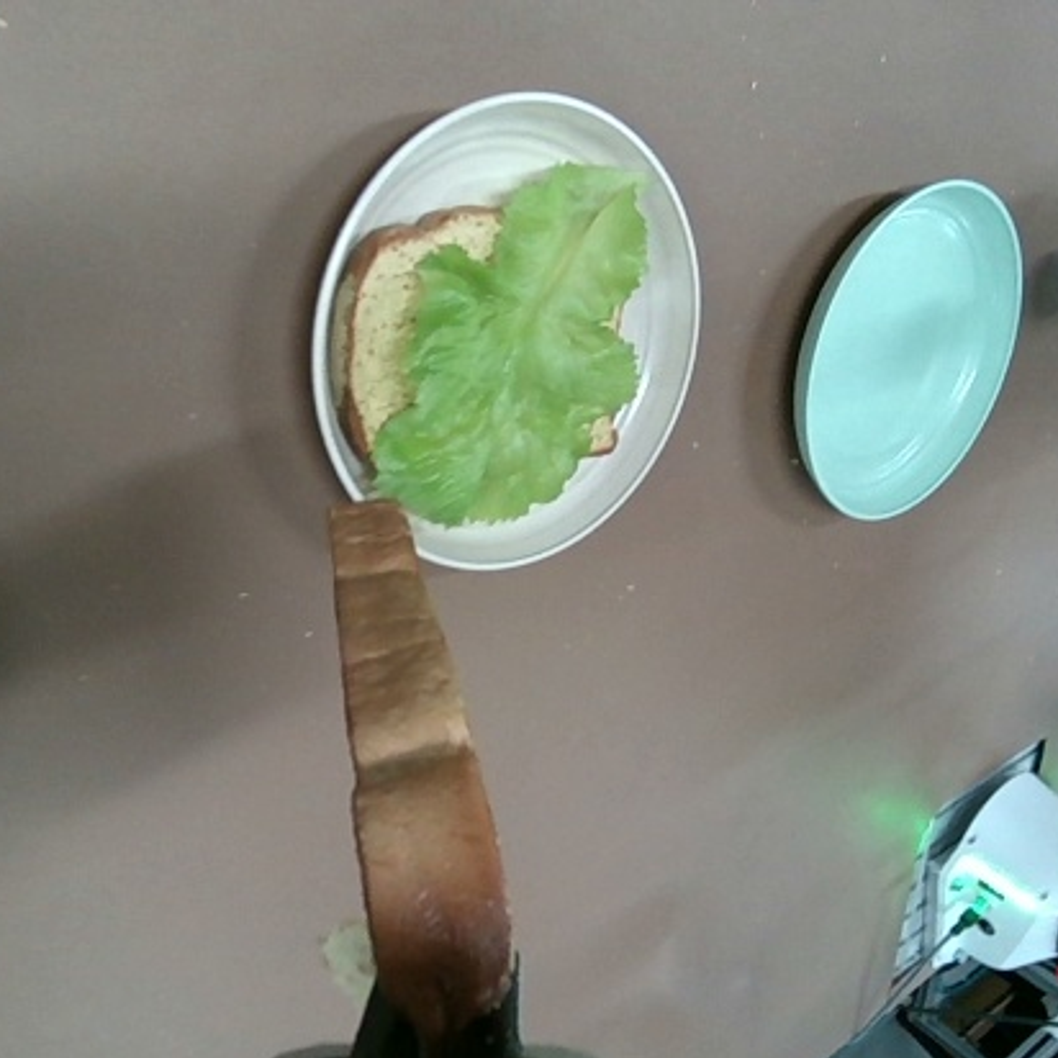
At full length, the lettuce measures close to 150 millimeters.
